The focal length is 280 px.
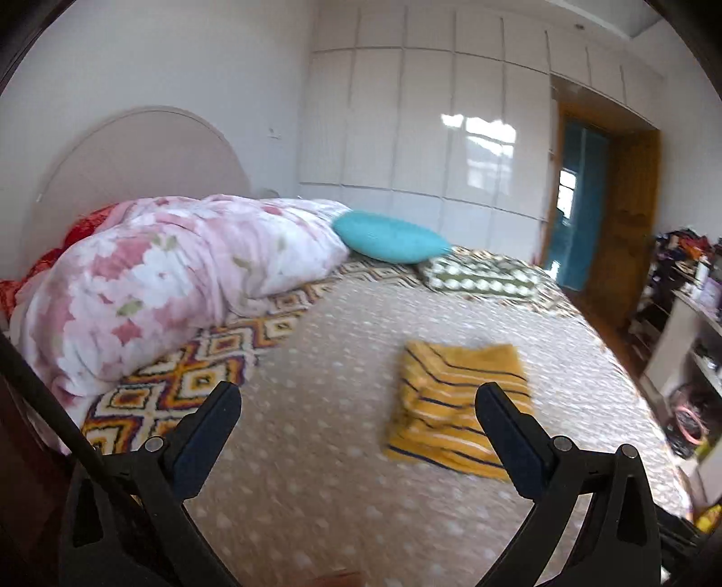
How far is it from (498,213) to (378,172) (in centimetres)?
107.9

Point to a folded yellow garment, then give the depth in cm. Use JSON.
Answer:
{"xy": [456, 407], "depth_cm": 35.7}

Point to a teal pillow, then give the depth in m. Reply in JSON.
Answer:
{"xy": [388, 237], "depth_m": 0.916}

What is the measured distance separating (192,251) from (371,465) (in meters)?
0.483

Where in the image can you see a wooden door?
[632, 217]

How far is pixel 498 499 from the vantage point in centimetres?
25.8

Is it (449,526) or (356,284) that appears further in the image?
(356,284)

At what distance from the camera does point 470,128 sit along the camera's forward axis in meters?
1.818

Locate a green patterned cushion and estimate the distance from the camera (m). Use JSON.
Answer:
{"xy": [483, 273], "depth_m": 0.873}

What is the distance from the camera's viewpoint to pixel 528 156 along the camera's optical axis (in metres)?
1.782

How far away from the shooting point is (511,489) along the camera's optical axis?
26.9 cm

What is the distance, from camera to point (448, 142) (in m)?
1.920

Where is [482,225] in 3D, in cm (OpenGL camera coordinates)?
(104.8, 65.5, -213.0)

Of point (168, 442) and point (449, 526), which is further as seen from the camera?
point (449, 526)

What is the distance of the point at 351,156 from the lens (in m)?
2.154

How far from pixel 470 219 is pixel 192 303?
2.203 m

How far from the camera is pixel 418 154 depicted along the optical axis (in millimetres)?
2024

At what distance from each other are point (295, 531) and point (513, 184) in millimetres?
2514

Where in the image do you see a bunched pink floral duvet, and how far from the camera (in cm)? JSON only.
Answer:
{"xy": [158, 280], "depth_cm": 40.6}

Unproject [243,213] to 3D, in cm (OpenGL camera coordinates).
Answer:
(-27.0, 20.8, -59.1)

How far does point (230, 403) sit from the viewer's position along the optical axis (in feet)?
0.304

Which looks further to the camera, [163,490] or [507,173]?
[507,173]
